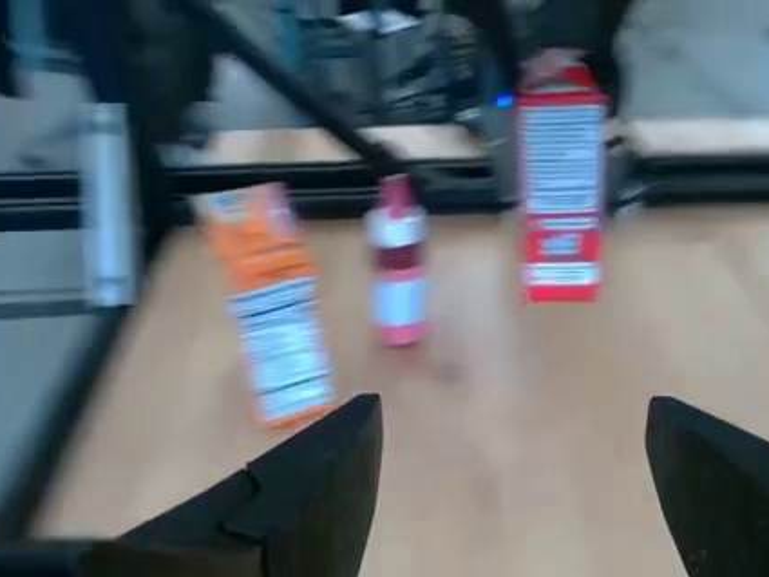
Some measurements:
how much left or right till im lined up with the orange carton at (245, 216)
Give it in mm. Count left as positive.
123

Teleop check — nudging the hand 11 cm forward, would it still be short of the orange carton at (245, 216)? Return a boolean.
True

